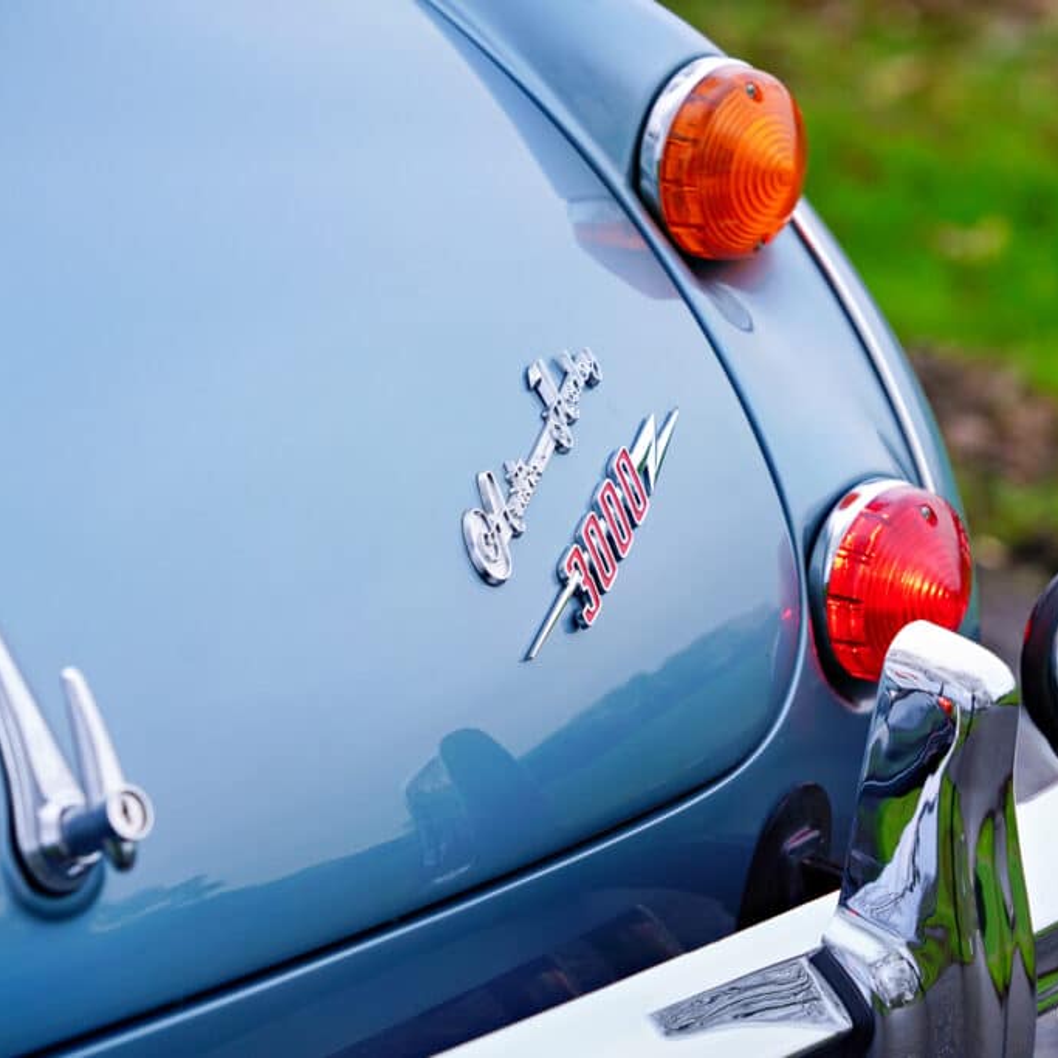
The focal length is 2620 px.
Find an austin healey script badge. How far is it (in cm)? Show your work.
Position in the image: (529, 468)
Endpoints: (476, 570), (583, 349)
Size in the image = √((583 - 476)² + (570 - 349)²) = 246 px
Actual size ≈ 9.6 cm
Distance = focal length · actual size / size in the image = 2620 · 9.6 / 246 = 102.2 cm
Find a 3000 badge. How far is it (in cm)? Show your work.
Position in the image: (608, 529)
Endpoints: (529, 659), (677, 408)
Size in the image = √((677 - 529)² + (659 - 408)²) = 291 px
Actual size ≈ 11.7 cm
Distance = focal length · actual size / size in the image = 2620 · 11.7 / 291 = 105.3 cm
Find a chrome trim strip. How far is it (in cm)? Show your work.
Position in the image: (872, 349)
Endpoints: (800, 203), (936, 488)
Size in the image = √((936 - 800)² + (488 - 203)²) = 316 px
Actual size ≈ 14.6 cm
Distance = focal length · actual size / size in the image = 2620 · 14.6 / 316 = 121.1 cm
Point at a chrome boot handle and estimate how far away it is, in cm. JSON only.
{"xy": [30, 742], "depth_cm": 89.4}
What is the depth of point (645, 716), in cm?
104.0
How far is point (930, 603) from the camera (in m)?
1.10
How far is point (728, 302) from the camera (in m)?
1.15
